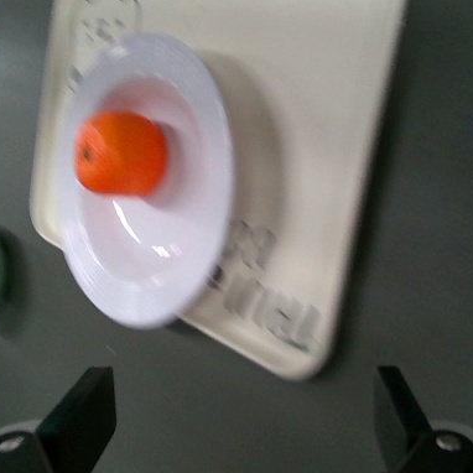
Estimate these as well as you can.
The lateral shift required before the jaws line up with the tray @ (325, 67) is 1.9 inches to the right.
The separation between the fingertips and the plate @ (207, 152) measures 7.7 inches.
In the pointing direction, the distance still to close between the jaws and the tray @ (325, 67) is 5.8 inches.
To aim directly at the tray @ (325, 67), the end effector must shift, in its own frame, up.
